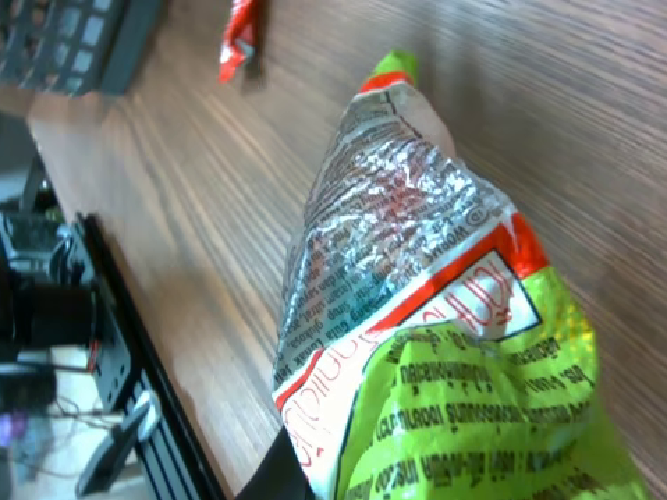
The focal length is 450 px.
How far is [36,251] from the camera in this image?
218.3cm

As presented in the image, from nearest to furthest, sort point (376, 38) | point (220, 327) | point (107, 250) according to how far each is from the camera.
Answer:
point (376, 38) → point (220, 327) → point (107, 250)

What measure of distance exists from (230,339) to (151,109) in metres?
0.27

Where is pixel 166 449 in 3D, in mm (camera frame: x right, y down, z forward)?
(-26, 32, 72)

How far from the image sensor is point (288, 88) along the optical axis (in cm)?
32.0

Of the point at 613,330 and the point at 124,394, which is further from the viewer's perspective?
the point at 124,394

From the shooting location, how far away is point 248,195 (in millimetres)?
340

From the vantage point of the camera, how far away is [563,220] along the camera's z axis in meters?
0.19

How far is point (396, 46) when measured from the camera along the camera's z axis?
0.26 m

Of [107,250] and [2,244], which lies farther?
[2,244]

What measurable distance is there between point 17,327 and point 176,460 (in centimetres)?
36.8

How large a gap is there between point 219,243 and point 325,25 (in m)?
0.18

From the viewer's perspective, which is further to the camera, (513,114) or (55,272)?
(55,272)

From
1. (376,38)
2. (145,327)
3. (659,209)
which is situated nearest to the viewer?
(659,209)

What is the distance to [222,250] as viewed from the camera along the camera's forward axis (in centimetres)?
35.8

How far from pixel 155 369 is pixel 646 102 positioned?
0.40 meters

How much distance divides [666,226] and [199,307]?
319 mm

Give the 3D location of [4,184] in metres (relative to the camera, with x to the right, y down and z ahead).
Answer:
(-1.580, -0.315, 2.183)

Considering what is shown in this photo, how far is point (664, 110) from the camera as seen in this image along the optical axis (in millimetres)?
168

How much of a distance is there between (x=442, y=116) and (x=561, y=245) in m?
0.09

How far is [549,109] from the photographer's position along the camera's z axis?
0.20 meters

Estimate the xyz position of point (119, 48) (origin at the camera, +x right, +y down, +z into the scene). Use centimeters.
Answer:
(-22.7, -21.4, 47.8)

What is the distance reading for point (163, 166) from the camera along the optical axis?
0.43 meters
